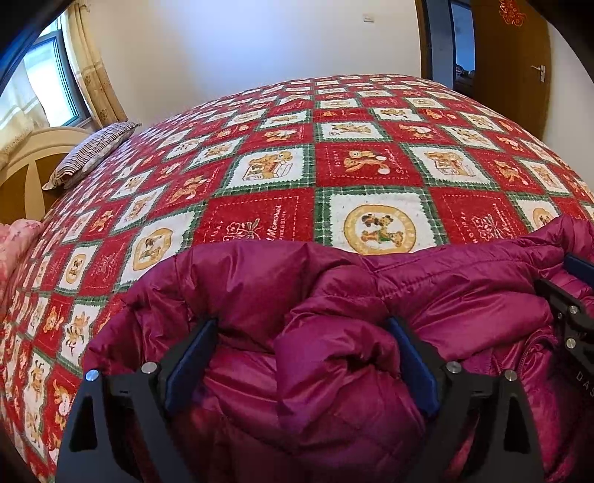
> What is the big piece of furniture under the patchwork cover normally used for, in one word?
sleeping
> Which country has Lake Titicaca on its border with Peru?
Bolivia shares Lake Titicaca with Peru.
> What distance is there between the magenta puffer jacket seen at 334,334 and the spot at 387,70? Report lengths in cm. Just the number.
212.1
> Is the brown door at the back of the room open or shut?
open
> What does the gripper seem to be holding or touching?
a shiny purple-red puffy garment
